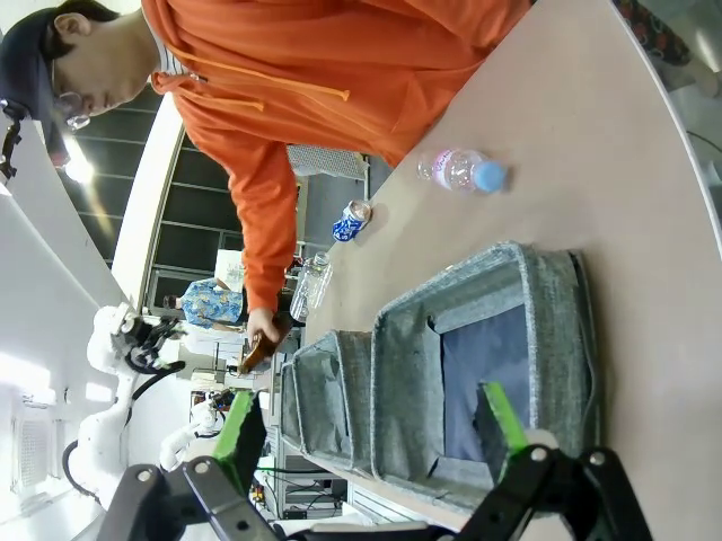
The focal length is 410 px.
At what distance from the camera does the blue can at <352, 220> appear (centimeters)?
86.5 cm.
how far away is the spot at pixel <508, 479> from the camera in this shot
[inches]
3.4 in.
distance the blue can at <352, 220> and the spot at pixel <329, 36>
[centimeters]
45.0 cm.
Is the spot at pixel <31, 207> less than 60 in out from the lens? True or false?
False.
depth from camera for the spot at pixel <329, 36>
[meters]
0.456 m.
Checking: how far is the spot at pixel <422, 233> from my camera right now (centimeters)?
61.9 cm.
